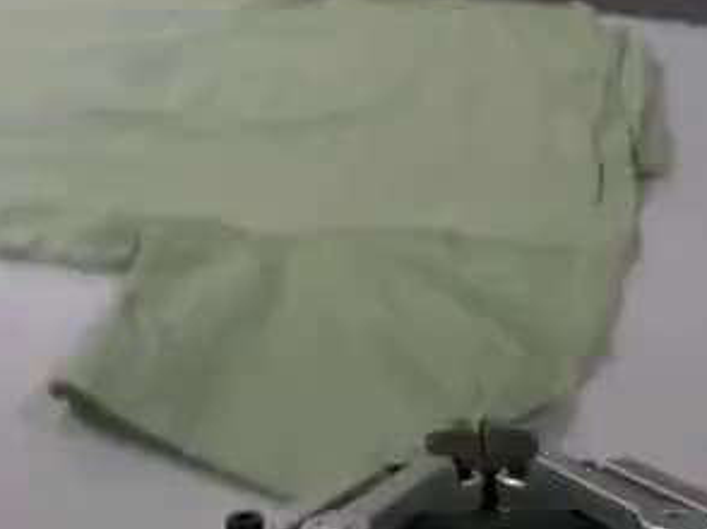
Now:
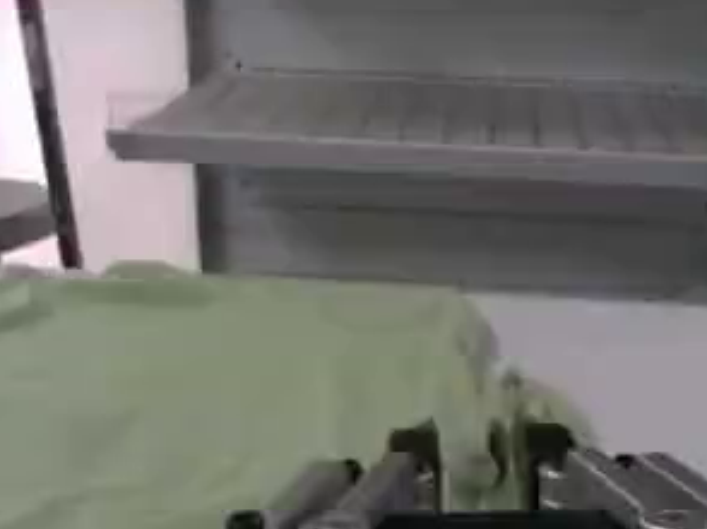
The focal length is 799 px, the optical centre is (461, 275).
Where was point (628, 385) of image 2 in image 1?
[693, 57]
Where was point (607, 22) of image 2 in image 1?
out of view
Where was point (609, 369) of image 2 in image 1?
[682, 50]
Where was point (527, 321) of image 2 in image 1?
[632, 27]
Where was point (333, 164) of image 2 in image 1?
out of view
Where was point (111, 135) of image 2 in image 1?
out of view
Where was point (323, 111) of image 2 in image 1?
out of view
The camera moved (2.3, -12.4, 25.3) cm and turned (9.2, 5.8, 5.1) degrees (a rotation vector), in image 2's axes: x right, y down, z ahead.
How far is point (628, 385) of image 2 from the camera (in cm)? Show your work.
In image 1: (693, 57)
Lens distortion: small
With the camera's turn undone = (693, 57) rotated by (-9.2, -5.8, -5.1) degrees = (588, 178)
Shift in y = 178 − 385 = -207 px
Pixels from centre = 178 − 275 = -97 px
Depth = (focal length × move down − pixels from centre × move ahead) / shift = (799 × (-12.4) − (-97) × 25.3) / (-207) = (-9907.6 − (-2454.1)) / (-207) = -7453.5 / (-207) = 36.0 cm
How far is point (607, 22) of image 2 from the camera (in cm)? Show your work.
In image 1: out of view, so can't triangulate
Depth by eye ≈ 124.4 cm
